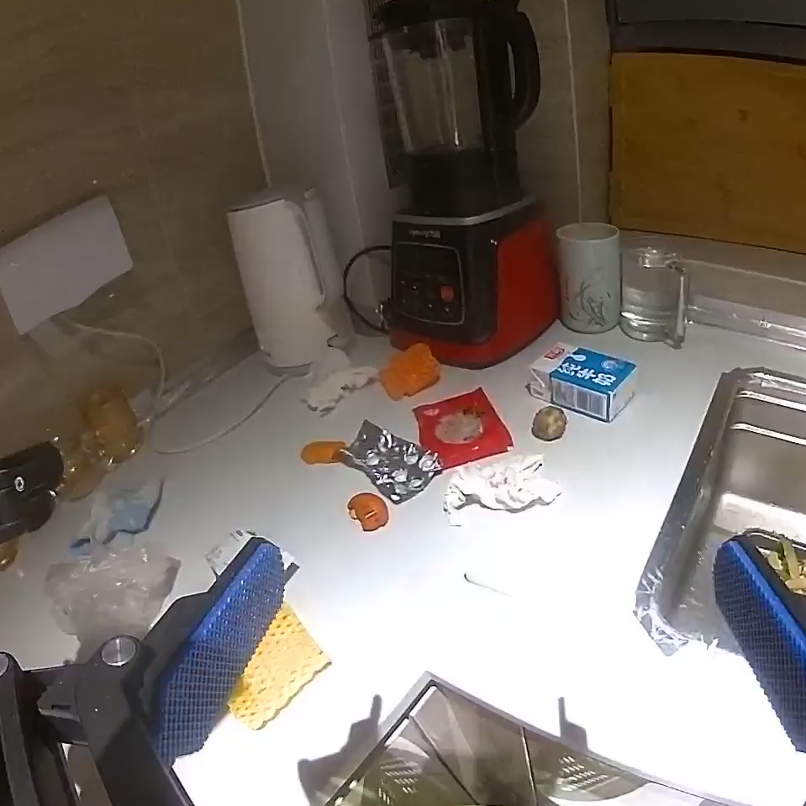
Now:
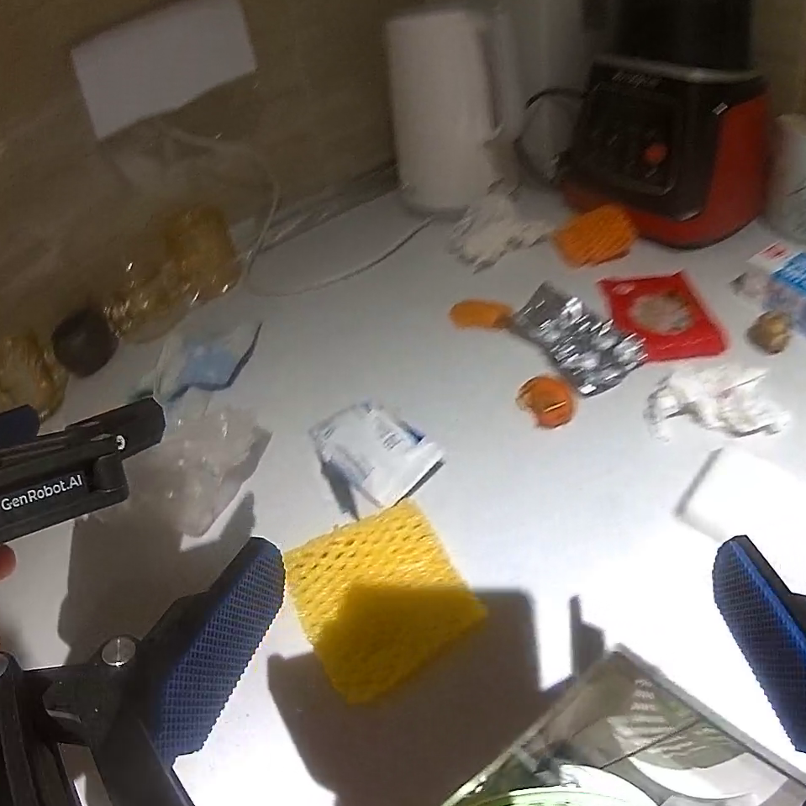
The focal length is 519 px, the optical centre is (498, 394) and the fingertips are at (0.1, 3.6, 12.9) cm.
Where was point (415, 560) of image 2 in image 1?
[281, 632]
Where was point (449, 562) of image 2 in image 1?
[305, 632]
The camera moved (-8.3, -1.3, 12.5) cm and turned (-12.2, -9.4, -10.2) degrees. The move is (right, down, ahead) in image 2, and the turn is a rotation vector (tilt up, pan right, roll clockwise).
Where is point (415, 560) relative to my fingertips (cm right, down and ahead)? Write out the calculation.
Same point in image 1: (281, 632)
Lens distortion: too large to triangulate
Depth by eye ≈ 26.7 cm
Right of the camera ≈ -4.5 cm
Down from the camera ≈ 8.9 cm
Offset = (right, down, depth) - fingertips = (-4.5, 8.9, 26.7) - (0.1, 3.6, 12.9) = (-4.6, 5.3, 13.8) cm
Between the fingers? no
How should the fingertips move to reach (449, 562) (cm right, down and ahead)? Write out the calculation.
Same point in image 1: (305, 632)
Lens distortion: too large to triangulate
Depth by eye ≈ 26.8 cm
Right of the camera ≈ -2.6 cm
Down from the camera ≈ 9.0 cm
Offset = (right, down, depth) - fingertips = (-2.6, 9.0, 26.8) - (0.1, 3.6, 12.9) = (-2.7, 5.4, 13.9) cm
Between the fingers? no
